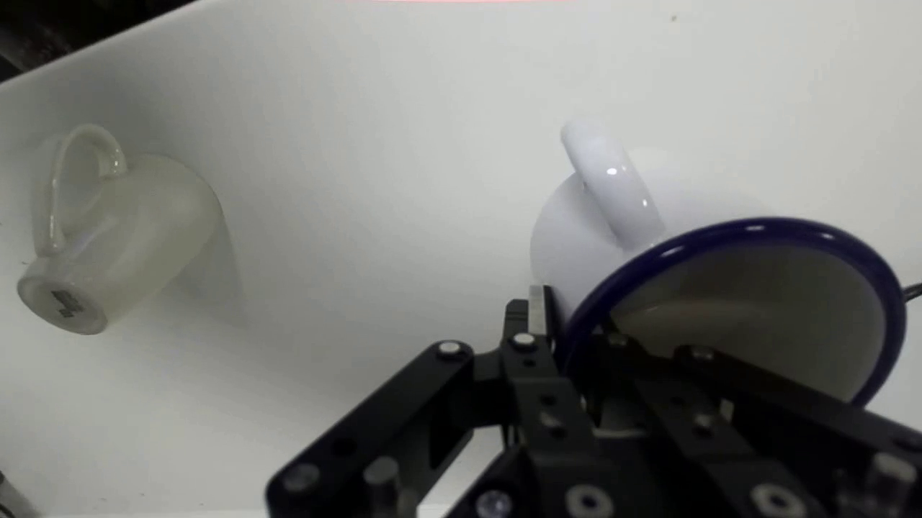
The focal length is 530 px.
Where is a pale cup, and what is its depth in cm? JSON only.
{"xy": [137, 230], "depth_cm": 30.2}
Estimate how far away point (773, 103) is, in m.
0.26
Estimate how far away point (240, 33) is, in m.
0.27
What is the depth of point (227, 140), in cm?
31.7
